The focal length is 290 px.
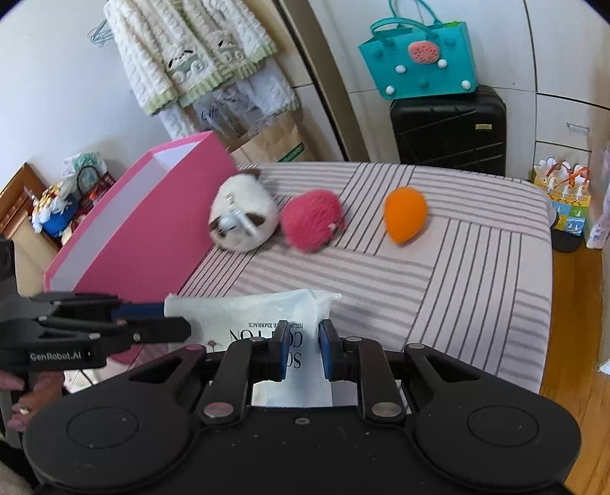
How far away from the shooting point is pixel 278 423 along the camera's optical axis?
57 mm

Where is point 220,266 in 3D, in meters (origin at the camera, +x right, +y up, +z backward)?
(-0.089, -0.002, -0.303)

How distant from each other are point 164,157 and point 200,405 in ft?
1.450

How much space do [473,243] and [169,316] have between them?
0.765 ft

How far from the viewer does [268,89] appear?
1.021m

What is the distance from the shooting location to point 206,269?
1.015 feet

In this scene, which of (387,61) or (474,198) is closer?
(474,198)

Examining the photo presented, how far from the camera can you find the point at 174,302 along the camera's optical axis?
0.615ft

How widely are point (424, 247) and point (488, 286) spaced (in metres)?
0.063

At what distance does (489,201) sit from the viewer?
0.218 metres

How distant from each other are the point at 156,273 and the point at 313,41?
1120mm

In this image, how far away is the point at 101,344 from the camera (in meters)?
0.121

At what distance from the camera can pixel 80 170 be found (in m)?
0.927

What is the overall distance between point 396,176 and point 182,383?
0.939 ft

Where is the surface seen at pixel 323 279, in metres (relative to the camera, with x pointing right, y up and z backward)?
(0.018, -0.013, -0.238)

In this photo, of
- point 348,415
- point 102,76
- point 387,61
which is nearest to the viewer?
point 348,415

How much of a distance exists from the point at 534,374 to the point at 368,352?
0.434 ft

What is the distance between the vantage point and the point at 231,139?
139.2 cm

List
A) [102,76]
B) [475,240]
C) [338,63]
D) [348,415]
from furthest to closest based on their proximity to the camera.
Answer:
[102,76], [338,63], [475,240], [348,415]

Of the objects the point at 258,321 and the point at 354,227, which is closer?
the point at 258,321

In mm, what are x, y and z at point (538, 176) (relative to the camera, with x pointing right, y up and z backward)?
(805, 299, -683)

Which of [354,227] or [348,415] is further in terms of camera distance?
[354,227]

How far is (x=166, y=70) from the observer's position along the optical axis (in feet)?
2.271
